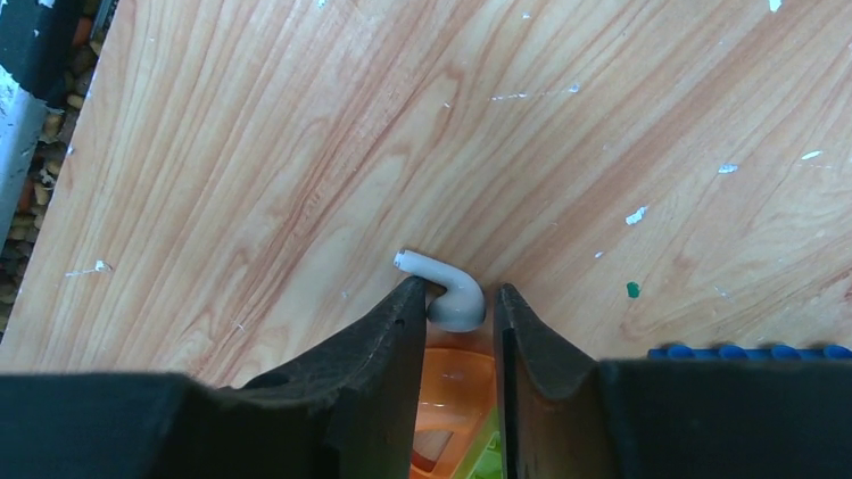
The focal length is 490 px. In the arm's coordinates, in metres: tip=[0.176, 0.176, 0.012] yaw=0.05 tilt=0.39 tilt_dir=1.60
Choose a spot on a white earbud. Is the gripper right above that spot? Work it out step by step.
White earbud: pixel (456, 310)
Where the gripper would land: (457, 291)
Gap right in the image ≈ 0.000 m
Gap up in the image ≈ -0.005 m
Image right, in the arm's axes = (cos(yaw), sin(yaw)) = (cos(0.05), sin(0.05)) = (0.999, 0.050)
Image up, in the arm's axes = (-sin(yaw), cos(yaw)) = (-0.050, 0.999)
Move = gap right · image right + gap up · image up = 0.000 · (0.999, 0.050) + (-0.005) · (-0.050, 0.999) = (0.000, -0.005) m
Target = tip + move = (0.176, 0.176) + (0.000, -0.005) = (0.176, 0.171) m
Distance to move = √(0.000² + (-0.005)²) = 0.005 m
Lined up (within 0.02 m)? 0.005 < 0.02, so yes
